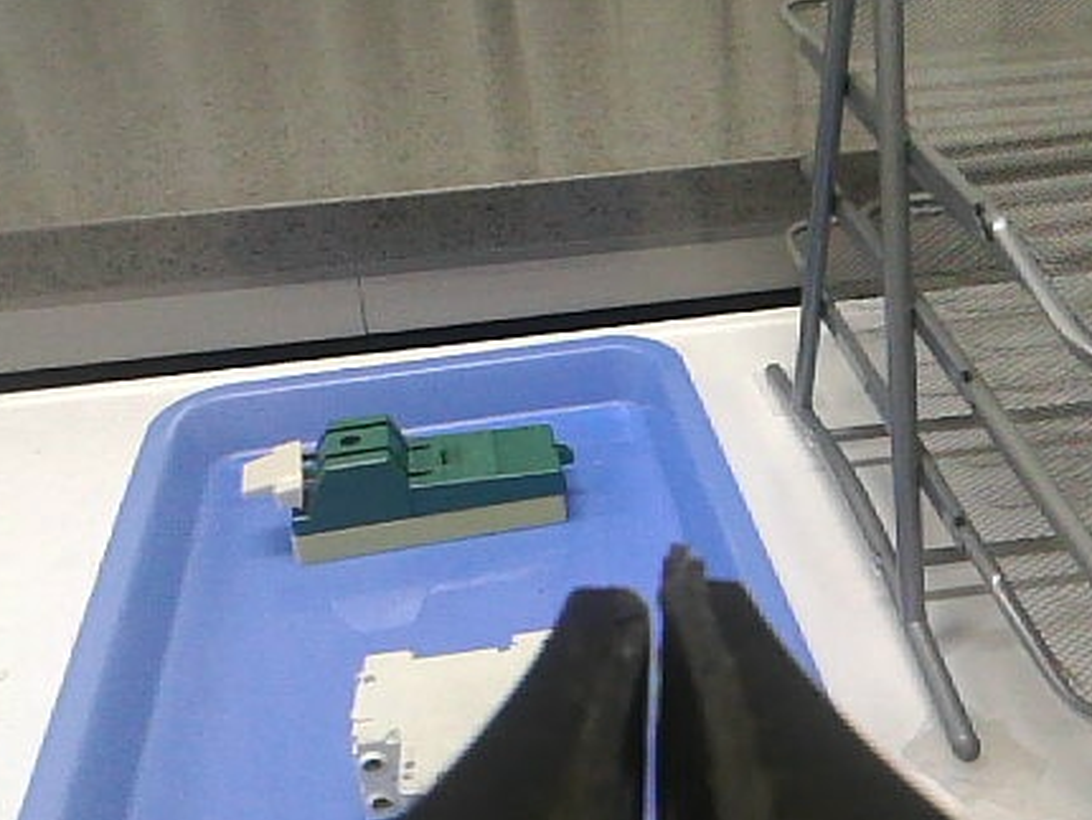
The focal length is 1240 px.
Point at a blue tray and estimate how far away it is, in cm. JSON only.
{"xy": [189, 800], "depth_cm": 43.2}
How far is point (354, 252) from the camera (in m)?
0.688
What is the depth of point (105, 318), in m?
0.690
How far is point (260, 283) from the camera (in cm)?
69.1
